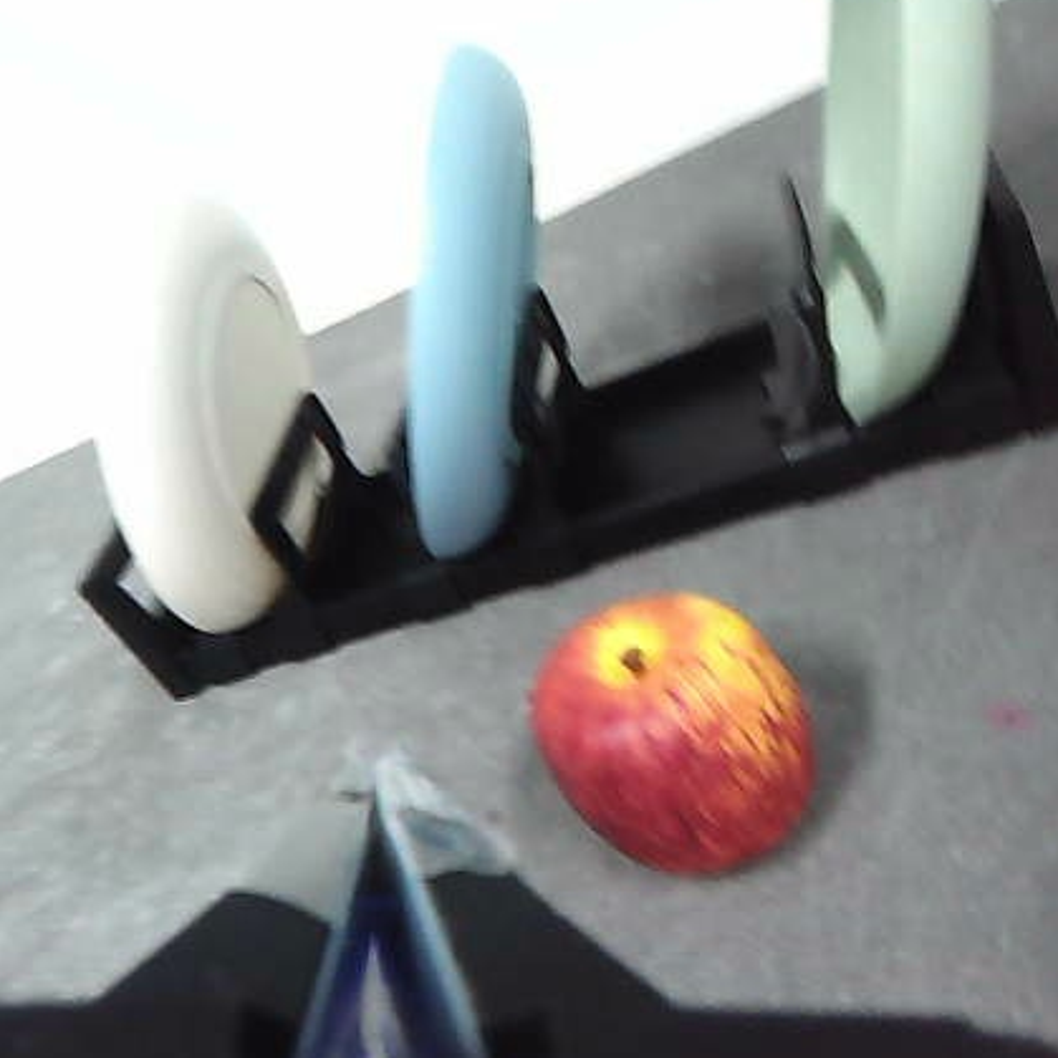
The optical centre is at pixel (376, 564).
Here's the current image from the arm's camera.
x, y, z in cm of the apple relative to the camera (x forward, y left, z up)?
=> (29.1, -7.4, -3.8)
